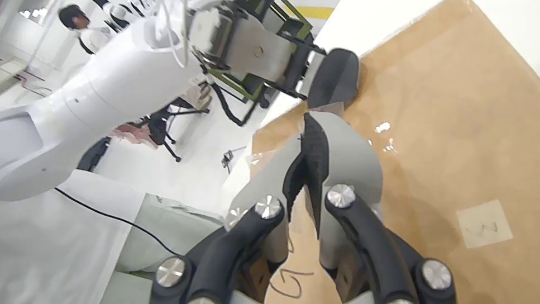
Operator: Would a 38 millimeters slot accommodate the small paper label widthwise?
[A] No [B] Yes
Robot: B
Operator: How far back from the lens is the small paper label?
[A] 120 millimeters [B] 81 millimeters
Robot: A
